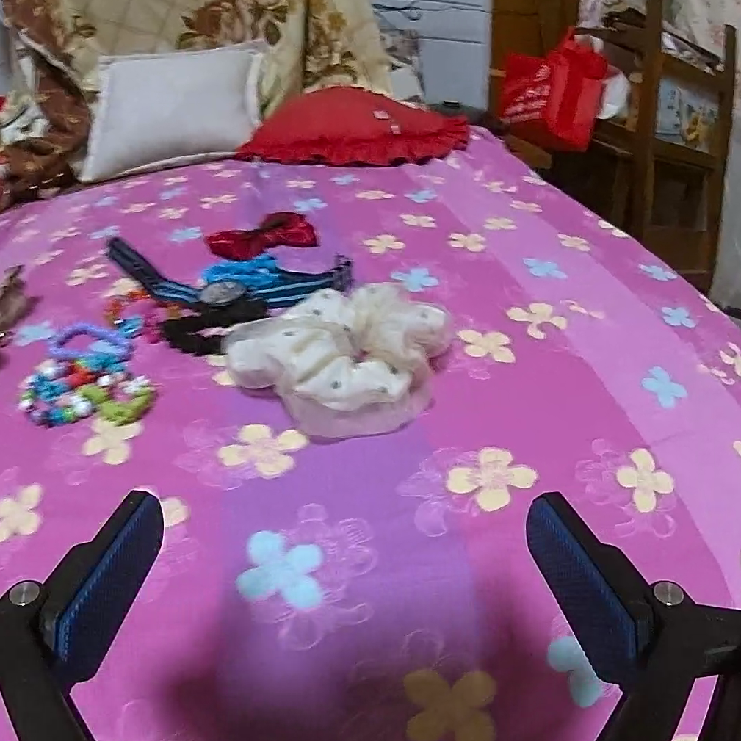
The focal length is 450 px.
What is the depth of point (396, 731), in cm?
12.4
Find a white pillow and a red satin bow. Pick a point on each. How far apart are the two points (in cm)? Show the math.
White pillow: pixel (176, 109), depth ~ 82.6 cm
Red satin bow: pixel (286, 228), depth ~ 42.3 cm
Offset in the image plane ~ 52.7 cm
Depth offset = 82.6 - 42.3 = 40.3 cm
Total distance = sqrt(offset in the image plane**2 + depth offset**2) = sqrt(52.7**2 + 40.3**2) = 66.3 cm
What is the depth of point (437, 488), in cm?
21.0
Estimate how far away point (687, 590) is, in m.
0.147
